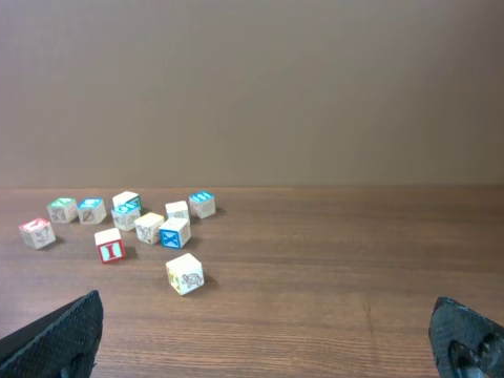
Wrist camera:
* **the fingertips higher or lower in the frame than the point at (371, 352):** higher
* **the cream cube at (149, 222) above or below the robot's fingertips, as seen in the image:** above
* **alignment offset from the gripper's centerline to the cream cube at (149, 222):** left by 16 centimeters and down by 17 centimeters
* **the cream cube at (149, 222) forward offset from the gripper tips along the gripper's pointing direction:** 34 centimeters
